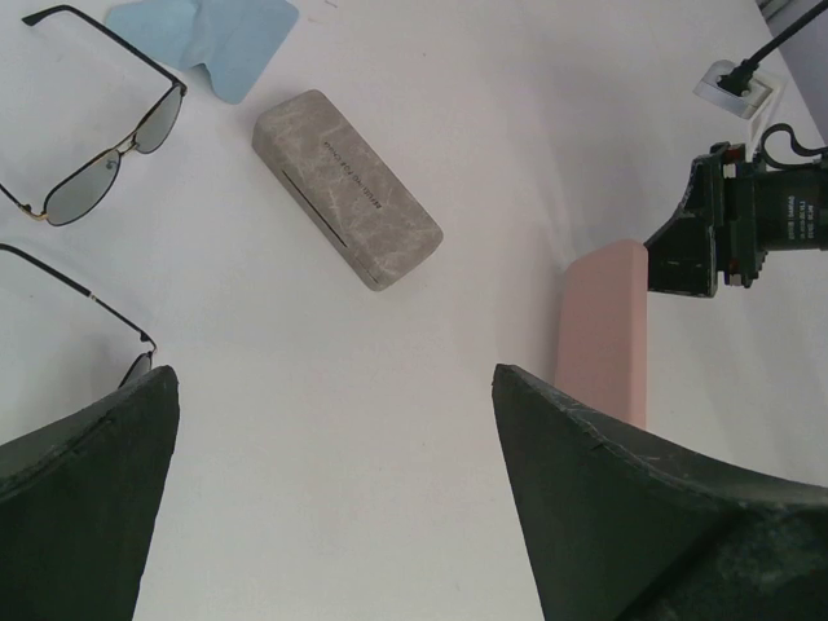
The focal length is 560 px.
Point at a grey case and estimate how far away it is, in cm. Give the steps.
Position in the image: (347, 188)
Edges: (276, 105), (413, 268)
Size in the image = sqrt((413 - 276)^2 + (268 - 105)^2) = 213 px
Actual size ≈ 16.2 cm
Depth = focal length * actual size / size in the image = 560 * 16.2 / 213 = 42.6 cm
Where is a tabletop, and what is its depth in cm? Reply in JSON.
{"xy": [308, 388], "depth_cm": 38.6}
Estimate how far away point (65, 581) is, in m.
0.087
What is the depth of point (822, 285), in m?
0.587
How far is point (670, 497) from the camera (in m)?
0.070
